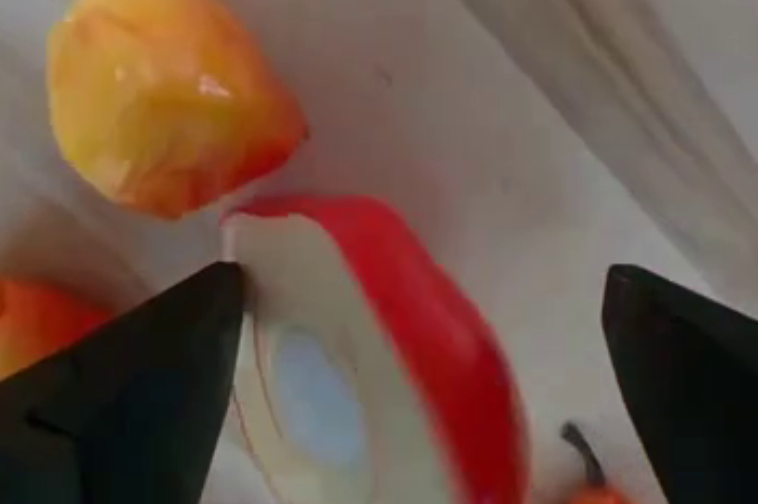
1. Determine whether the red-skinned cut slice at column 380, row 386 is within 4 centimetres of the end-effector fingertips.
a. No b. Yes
b. Yes
